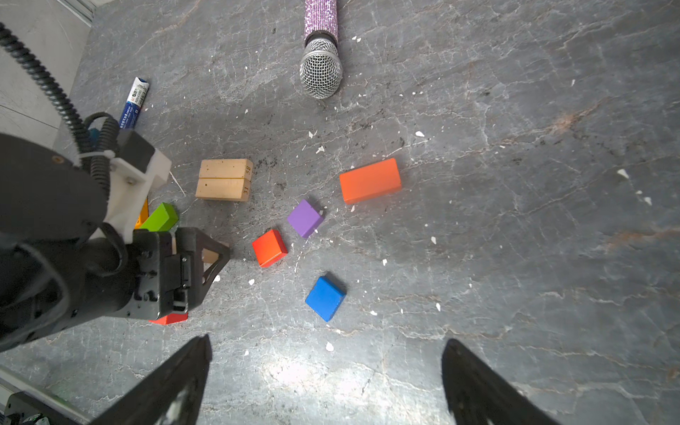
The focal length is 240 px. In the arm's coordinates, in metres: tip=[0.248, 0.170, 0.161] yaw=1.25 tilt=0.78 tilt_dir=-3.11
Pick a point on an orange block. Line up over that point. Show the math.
Orange block: at (369, 182)
Where the gripper would land: (374, 305)
Gap right in the picture ≈ 0.003 m
Gap up in the picture ≈ 0.114 m
Picture right, in the arm's axes = (cos(yaw), sin(yaw)) = (cos(1.25), sin(1.25)) = (0.315, 0.949)
Picture up, in the arm's axes = (-sin(yaw), cos(yaw)) = (-0.949, 0.315)
Move = gap right · picture right + gap up · picture up = 0.003 · (0.315, 0.949) + 0.114 · (-0.949, 0.315) = (-0.107, 0.039) m
Goal = tip + move = (0.248, 0.170) + (-0.107, 0.039) = (0.141, 0.209) m
Distance to move = √((-0.107)² + 0.039²) = 0.114 m
Lined up already (within 0.02 m)? 0.114 ≥ 0.02, so no
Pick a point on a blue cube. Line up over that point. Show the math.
Blue cube: at (324, 298)
Where the gripper would land: (374, 305)
Gap right in the picture ≈ -0.046 m
Gap up in the picture ≈ 0.007 m
Picture right, in the arm's axes = (cos(yaw), sin(yaw)) = (cos(1.25), sin(1.25)) = (0.315, 0.949)
Picture up, in the arm's axes = (-sin(yaw), cos(yaw)) = (-0.949, 0.315)
Move = gap right · picture right + gap up · picture up = -0.046 · (0.315, 0.949) + 0.007 · (-0.949, 0.315) = (-0.021, -0.041) m
Goal = tip + move = (0.248, 0.170) + (-0.021, -0.041) = (0.227, 0.129) m
Distance to move = √((-0.021)² + (-0.041)²) = 0.046 m
Lined up already (within 0.02 m)? 0.046 ≥ 0.02, so no
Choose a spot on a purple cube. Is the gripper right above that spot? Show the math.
Purple cube: at (305, 219)
Where the gripper would land: (374, 305)
Gap right in the picture ≈ -0.067 m
Gap up in the picture ≈ 0.084 m
Picture right, in the arm's axes = (cos(yaw), sin(yaw)) = (cos(1.25), sin(1.25)) = (0.315, 0.949)
Picture up, in the arm's axes = (-sin(yaw), cos(yaw)) = (-0.949, 0.315)
Move = gap right · picture right + gap up · picture up = -0.067 · (0.315, 0.949) + 0.084 · (-0.949, 0.315) = (-0.101, -0.037) m
Goal = tip + move = (0.248, 0.170) + (-0.101, -0.037) = (0.147, 0.133) m
Distance to move = √((-0.101)² + (-0.037)²) = 0.108 m
Lined up (within 0.02 m)? 0.108 ≥ 0.02, so no
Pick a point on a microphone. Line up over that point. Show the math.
Microphone: at (319, 65)
Where the gripper would land: (374, 305)
Gap right in the picture ≈ -0.039 m
Gap up in the picture ≈ 0.234 m
Picture right, in the arm's axes = (cos(yaw), sin(yaw)) = (cos(1.25), sin(1.25)) = (0.315, 0.949)
Picture up, in the arm's axes = (-sin(yaw), cos(yaw)) = (-0.949, 0.315)
Move = gap right · picture right + gap up · picture up = -0.039 · (0.315, 0.949) + 0.234 · (-0.949, 0.315) = (-0.234, 0.037) m
Goal = tip + move = (0.248, 0.170) + (-0.234, 0.037) = (0.014, 0.207) m
Distance to move = √((-0.234)² + 0.037²) = 0.237 m
Lined up already (within 0.02 m)? 0.237 ≥ 0.02, so no
